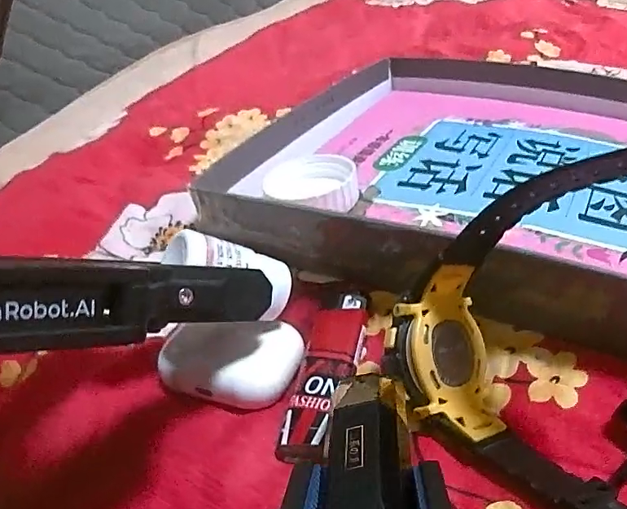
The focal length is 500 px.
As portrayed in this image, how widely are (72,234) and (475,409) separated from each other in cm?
28.9

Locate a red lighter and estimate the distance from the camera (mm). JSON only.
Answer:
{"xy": [331, 348], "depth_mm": 192}

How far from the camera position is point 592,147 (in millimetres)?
274

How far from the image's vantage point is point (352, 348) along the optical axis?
19.0cm

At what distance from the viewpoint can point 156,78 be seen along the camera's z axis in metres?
0.644

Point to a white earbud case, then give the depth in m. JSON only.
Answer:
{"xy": [229, 370], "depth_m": 0.188}

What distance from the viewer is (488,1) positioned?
606mm

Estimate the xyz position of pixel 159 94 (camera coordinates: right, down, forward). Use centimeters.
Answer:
(-17.2, -18.1, 52.4)

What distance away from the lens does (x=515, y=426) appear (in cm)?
15.4

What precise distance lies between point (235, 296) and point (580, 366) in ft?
0.413

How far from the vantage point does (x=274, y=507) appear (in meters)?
0.148

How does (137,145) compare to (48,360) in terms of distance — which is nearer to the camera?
(48,360)

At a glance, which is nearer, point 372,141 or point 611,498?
point 611,498

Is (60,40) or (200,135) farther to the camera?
(60,40)

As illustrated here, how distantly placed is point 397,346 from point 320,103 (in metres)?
0.231

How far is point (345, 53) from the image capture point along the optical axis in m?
0.510

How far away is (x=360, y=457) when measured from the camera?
109 millimetres

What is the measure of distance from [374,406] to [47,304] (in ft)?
0.277

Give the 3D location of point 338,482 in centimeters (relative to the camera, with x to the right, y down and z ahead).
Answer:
(0.5, 5.1, 10.4)
